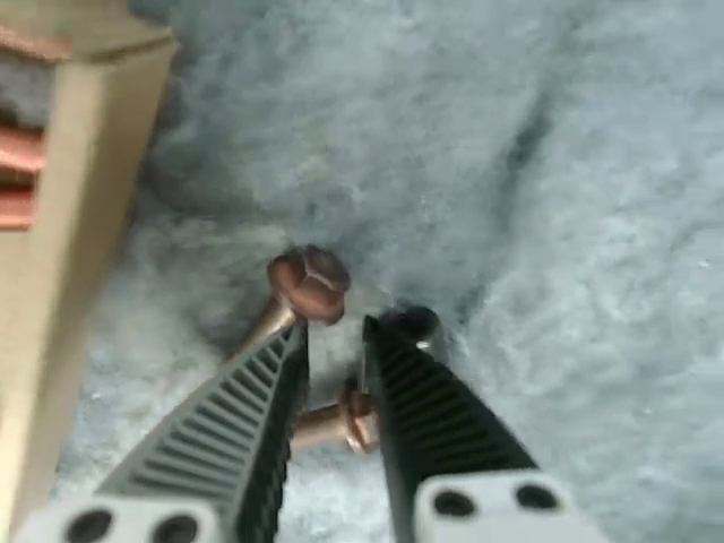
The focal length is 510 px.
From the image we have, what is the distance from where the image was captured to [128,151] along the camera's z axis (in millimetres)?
94

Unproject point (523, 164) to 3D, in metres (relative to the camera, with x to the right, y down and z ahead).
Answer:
(0.035, -0.024, 0.112)

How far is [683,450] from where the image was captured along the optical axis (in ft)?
0.522

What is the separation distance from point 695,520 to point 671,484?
0.083ft

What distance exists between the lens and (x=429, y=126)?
107 millimetres

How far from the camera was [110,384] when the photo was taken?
0.138 meters

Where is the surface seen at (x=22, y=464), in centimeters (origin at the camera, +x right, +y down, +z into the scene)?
(-6.7, 3.7, 10.0)

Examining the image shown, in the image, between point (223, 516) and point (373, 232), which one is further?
point (373, 232)

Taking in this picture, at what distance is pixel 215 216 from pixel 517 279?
7.4 cm

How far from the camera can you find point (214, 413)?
9.3 centimetres

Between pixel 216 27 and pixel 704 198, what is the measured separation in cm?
11.2

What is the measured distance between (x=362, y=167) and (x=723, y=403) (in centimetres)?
12.9

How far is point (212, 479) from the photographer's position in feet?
0.263

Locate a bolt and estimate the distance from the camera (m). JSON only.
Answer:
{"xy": [337, 422], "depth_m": 0.136}

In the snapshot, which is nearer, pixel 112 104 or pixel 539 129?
pixel 112 104

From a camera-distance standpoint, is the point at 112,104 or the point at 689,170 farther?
the point at 689,170

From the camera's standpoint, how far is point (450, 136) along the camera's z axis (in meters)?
0.108

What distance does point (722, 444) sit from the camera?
6.23 inches
